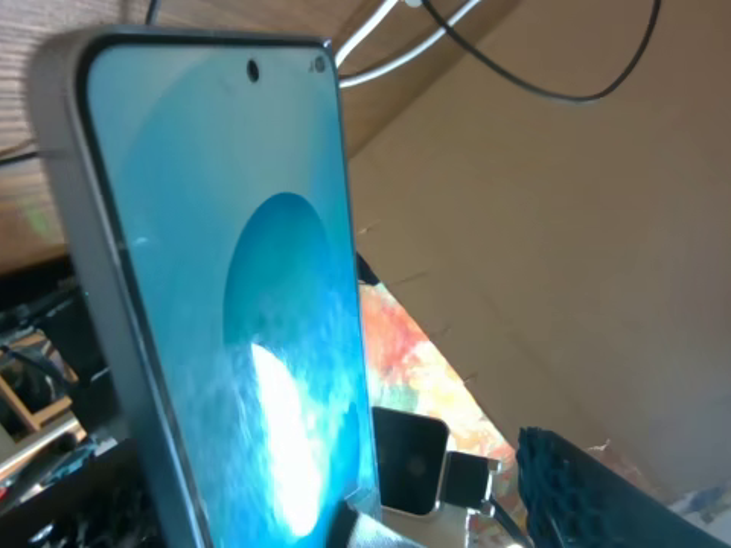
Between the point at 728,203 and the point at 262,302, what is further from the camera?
the point at 728,203

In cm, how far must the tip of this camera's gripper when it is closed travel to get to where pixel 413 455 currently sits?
13.5

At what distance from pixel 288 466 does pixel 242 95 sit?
69 millimetres

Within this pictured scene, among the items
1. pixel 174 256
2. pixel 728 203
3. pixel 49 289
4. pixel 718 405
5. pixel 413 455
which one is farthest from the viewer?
pixel 718 405

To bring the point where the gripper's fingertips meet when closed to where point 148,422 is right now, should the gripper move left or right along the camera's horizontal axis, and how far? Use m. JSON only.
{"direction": "left", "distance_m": 0.027}

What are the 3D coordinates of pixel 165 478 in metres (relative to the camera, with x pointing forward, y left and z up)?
(0.068, 0.028, -0.029)

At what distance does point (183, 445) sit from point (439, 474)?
0.166 metres

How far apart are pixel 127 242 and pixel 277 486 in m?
0.057

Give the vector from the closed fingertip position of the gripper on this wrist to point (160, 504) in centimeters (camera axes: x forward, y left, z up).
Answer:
(-2.5, 2.7, 0.1)

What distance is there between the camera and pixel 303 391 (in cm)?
10.1

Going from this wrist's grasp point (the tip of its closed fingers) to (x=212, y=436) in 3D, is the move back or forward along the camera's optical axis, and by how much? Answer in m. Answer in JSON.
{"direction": "back", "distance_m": 0.021}

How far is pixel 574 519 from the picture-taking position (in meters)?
0.083

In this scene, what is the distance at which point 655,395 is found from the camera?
0.771m

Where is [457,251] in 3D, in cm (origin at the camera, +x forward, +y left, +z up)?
(82.1, -15.2, 3.7)

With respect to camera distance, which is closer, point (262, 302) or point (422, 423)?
point (262, 302)

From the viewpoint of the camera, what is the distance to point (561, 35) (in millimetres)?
666

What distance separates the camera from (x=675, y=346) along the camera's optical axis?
73.4cm

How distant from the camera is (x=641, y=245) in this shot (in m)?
0.706

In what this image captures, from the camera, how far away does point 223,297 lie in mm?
75

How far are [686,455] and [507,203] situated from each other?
1.623 feet

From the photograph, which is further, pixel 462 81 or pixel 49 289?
pixel 462 81

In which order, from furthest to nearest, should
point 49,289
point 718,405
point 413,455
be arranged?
point 718,405 > point 49,289 > point 413,455

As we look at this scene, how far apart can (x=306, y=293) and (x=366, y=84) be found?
1.638 ft

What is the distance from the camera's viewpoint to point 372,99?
24.30 inches

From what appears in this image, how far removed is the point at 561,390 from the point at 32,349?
0.753 m

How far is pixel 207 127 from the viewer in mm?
69

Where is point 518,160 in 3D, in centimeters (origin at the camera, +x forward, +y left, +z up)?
(73.7, -22.7, 16.9)
